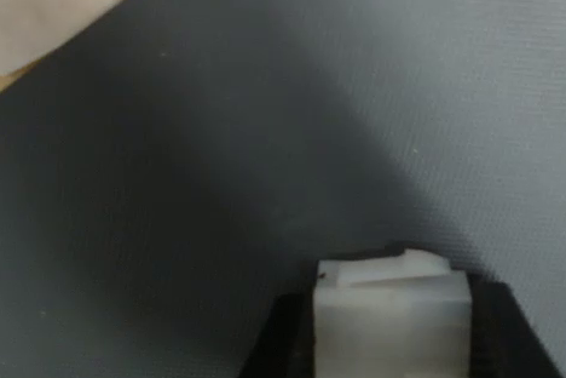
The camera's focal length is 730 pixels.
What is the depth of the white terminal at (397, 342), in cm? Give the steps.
Real span ≈ 2.3 cm
Endpoints: (316, 342), (469, 342)
Span in the image = 469 − 316 = 153 px
Depth = focal length × real span ÷ span in the image = 730 × 2.3 ÷ 153 = 11.0 cm
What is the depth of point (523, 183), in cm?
11.7
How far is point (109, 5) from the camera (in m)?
0.111
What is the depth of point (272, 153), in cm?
11.6
